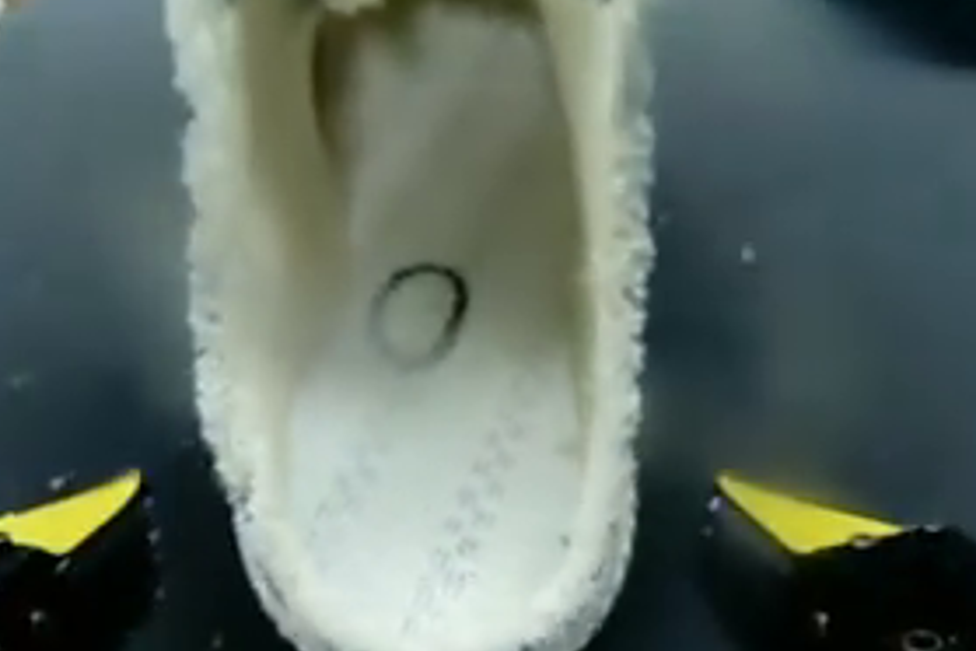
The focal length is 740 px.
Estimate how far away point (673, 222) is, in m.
0.21
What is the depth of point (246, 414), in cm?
11.4
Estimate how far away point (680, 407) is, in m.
0.17
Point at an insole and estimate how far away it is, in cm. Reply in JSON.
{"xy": [428, 505], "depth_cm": 13.6}
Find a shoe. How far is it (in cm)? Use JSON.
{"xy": [390, 369], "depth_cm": 16.2}
